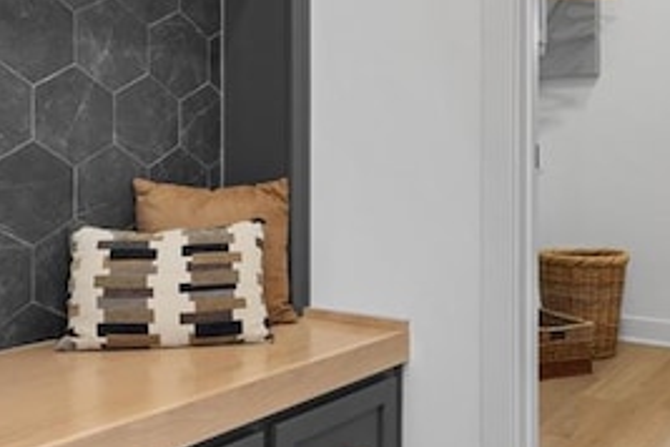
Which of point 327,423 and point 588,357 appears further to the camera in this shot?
point 588,357

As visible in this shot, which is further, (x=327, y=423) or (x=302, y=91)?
(x=302, y=91)

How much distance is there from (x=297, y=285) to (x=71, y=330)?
58 cm

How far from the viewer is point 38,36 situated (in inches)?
72.2

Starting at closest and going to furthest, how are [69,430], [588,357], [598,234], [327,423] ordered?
[69,430] → [327,423] → [588,357] → [598,234]

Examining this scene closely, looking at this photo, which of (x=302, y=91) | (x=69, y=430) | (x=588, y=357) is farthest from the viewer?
(x=588, y=357)

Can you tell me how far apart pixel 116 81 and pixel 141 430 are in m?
1.05

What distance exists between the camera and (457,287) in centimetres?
183

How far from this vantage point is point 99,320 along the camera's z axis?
1.76 meters

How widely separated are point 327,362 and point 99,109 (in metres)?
0.89

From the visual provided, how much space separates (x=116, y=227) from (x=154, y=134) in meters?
0.27

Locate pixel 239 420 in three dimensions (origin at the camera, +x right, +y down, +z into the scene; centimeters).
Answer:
(-17, 36, 146)

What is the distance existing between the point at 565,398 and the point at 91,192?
1.89 m

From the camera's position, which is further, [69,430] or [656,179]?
[656,179]

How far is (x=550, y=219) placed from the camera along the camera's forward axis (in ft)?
13.2

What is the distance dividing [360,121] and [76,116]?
707mm

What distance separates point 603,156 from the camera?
12.5 feet

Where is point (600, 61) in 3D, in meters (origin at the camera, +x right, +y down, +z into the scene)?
(1.35, -0.82, 3.77)

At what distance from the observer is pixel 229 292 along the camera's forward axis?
5.91 feet

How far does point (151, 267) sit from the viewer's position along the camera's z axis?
1772 mm

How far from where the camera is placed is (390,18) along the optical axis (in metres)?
1.90

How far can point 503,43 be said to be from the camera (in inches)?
67.3

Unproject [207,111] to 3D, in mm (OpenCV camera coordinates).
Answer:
(-369, -331, 2245)
